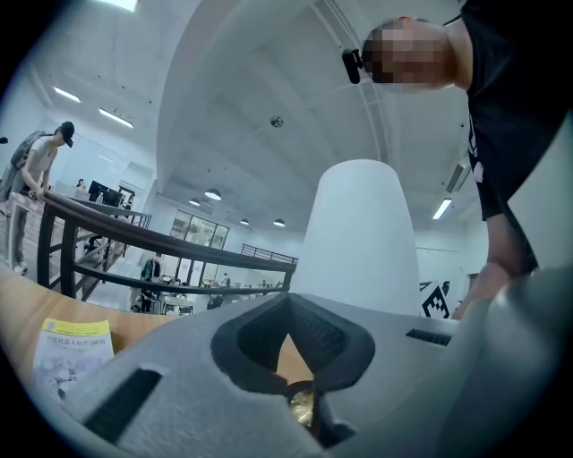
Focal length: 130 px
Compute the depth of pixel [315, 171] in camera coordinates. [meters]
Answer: 3.858m
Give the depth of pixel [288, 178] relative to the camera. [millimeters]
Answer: 4546mm
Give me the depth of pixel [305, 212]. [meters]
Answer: 6.655m
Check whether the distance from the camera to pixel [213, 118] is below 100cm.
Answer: No
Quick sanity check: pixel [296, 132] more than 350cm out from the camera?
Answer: No
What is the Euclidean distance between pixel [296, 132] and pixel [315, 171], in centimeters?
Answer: 140.3cm
